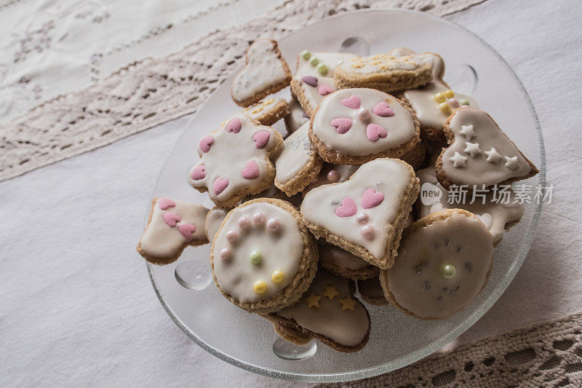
Quick check: width of the pile of cookies?
Answer: ~0.252 m
Quick check: width of the round cookie seen at (x=439, y=264)?
Answer: ~0.071 m
Quick check: width of the decorated gingerbread cookie seen at (x=365, y=210)?
Answer: ~0.069 m
Please determine how far apart the decorated gingerbread cookie seen at (x=365, y=210) and the round cookie seen at (x=439, y=264) are.
Answer: ~0.058 m
